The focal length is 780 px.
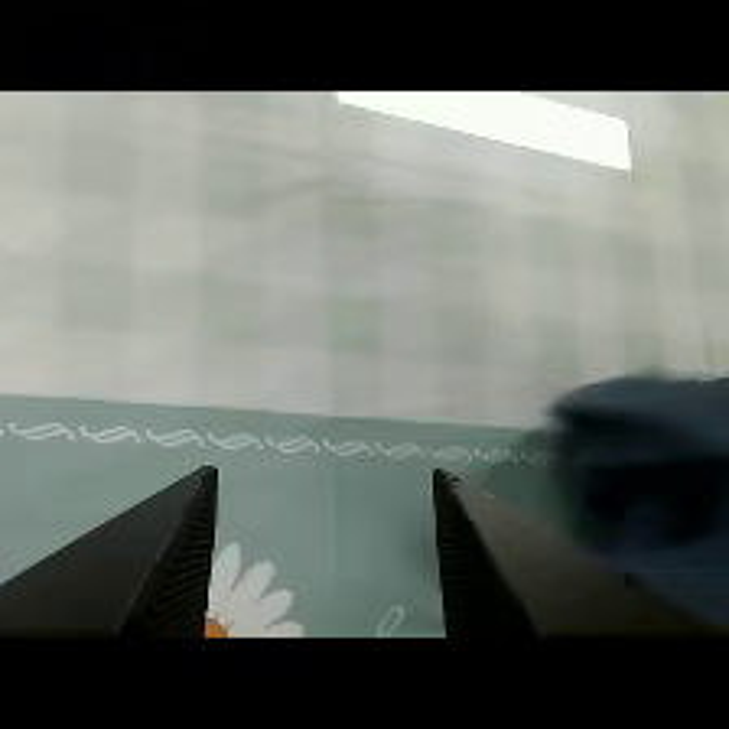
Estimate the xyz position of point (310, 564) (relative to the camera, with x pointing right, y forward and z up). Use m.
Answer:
(-0.016, 0.440, -0.106)

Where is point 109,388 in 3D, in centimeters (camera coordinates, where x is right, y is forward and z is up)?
(-12.5, 42.3, -0.6)

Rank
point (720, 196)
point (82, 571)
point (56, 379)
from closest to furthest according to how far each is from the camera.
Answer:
point (82, 571)
point (56, 379)
point (720, 196)

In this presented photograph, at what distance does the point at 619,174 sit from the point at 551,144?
6.4 cm

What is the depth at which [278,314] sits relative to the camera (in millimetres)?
471

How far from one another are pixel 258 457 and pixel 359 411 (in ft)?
0.231

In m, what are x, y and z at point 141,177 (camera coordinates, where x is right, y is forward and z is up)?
(-0.117, 0.461, 0.118)

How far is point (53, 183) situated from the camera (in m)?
0.440

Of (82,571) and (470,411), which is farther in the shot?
(470,411)

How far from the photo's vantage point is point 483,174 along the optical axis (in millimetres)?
559

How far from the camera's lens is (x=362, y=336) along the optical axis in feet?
1.605

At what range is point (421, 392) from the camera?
19.50 inches

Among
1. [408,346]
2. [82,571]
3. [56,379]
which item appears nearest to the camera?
[82,571]

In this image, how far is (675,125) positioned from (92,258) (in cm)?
48.8

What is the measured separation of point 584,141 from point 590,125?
0.018m

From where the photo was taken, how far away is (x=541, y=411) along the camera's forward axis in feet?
1.729

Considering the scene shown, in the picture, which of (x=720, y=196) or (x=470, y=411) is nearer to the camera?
(x=470, y=411)

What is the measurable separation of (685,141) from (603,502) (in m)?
0.326

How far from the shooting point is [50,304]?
42.2 cm

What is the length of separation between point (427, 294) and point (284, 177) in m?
0.119

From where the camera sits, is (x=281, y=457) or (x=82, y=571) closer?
(x=82, y=571)

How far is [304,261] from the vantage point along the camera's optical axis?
487mm

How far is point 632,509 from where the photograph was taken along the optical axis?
501 millimetres
